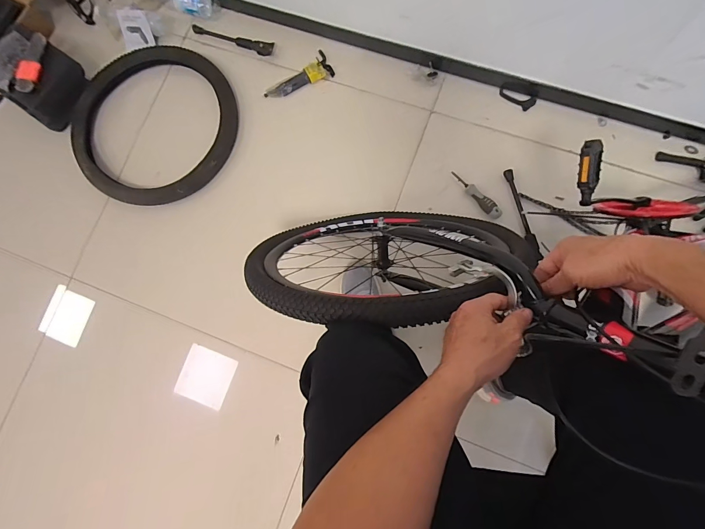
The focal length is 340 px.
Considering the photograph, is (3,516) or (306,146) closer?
(306,146)

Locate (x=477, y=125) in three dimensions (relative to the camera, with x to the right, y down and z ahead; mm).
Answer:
(341, -380, 937)

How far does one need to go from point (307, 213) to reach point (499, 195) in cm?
53.0

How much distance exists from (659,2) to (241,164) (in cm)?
97.1

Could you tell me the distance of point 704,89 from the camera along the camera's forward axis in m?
0.798

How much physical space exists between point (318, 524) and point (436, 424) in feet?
0.419

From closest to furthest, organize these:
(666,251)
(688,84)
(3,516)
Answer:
(666,251) < (688,84) < (3,516)

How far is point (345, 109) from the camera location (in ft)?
3.252

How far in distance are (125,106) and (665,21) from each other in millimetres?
1294

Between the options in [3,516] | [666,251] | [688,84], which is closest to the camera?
[666,251]

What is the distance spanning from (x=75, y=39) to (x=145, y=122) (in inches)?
13.77

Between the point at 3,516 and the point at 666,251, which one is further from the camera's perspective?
the point at 3,516

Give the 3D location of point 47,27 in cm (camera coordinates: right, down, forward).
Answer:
(-91.6, -71.1, 102.8)

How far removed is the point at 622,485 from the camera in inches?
15.13

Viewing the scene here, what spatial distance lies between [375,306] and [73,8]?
4.310 feet

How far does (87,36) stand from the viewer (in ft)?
3.369

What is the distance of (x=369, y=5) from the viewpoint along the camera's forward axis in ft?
2.904

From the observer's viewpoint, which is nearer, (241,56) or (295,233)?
(295,233)

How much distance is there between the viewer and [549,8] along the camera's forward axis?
0.762 metres

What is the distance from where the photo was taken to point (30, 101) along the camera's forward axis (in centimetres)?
89.8

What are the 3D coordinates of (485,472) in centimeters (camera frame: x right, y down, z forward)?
(15.4, 24.1, 39.5)

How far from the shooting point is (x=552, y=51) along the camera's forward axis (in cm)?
82.3

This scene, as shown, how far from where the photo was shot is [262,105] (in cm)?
97.7
